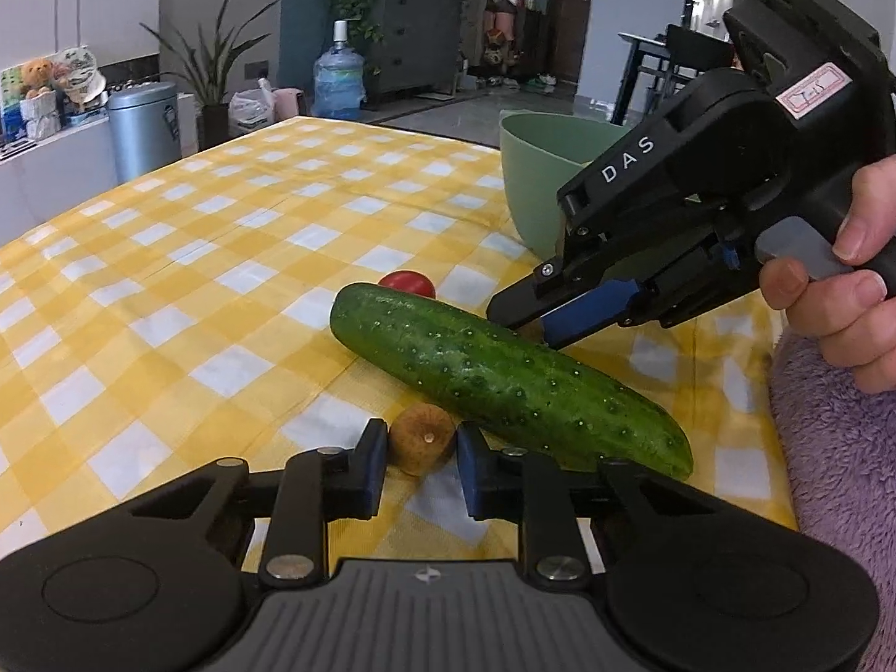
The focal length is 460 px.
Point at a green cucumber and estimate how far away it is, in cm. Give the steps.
Position in the image: (519, 389)
Edges: (491, 432), (532, 343)
Size in pixels = √((532 − 491)² + (432 − 343)²) = 98 px
Real size ≈ 3.5 cm
Distance = focal length × real size / size in pixels = 460 × 3.5 / 98 = 16.4 cm
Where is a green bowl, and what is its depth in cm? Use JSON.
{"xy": [529, 166], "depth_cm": 23.8}
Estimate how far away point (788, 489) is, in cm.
14.9
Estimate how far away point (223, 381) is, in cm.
18.0
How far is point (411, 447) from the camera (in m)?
0.14
